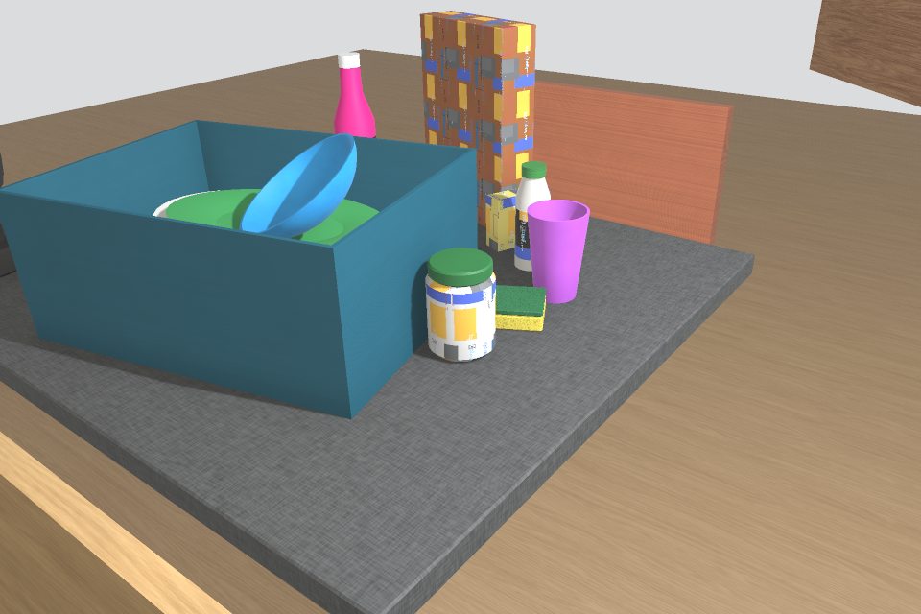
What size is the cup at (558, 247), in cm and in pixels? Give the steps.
True size ~ 12.0 cm
Edges: (558, 200), (558, 302)
Apparent size = 302 - 200 = 102 px
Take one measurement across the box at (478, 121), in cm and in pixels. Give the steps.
True size ~ 28.2 cm
Edges: (478, 15), (478, 223)
Apparent size = 223 - 15 = 208 px
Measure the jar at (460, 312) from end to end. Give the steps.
True size ~ 11.4 cm
Edges: (460, 247), (460, 361)
Apparent size = 361 - 247 = 114 px
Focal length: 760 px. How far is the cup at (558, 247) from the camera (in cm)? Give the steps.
Distance from the camera = focal length * true size / apparent size = 760 * 12.0 / 102 = 89.4 cm
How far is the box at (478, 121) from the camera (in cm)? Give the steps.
Distance from the camera = focal length * true size / apparent size = 760 * 28.2 / 208 = 103.0 cm
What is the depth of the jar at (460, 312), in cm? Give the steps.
Distance from the camera = focal length * true size / apparent size = 760 * 11.4 / 114 = 76.0 cm
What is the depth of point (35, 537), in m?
0.476
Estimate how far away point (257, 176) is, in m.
0.996
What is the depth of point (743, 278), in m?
0.987
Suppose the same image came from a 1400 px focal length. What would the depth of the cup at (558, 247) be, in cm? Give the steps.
Distance from the camera = focal length * true size / apparent size = 1400 * 12.0 / 102 = 164.7 cm
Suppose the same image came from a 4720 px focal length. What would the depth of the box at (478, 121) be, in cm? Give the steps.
Distance from the camera = focal length * true size / apparent size = 4720 * 28.2 / 208 = 639.9 cm
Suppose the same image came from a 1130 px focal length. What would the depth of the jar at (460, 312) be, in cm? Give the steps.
Distance from the camera = focal length * true size / apparent size = 1130 * 11.4 / 114 = 113.0 cm
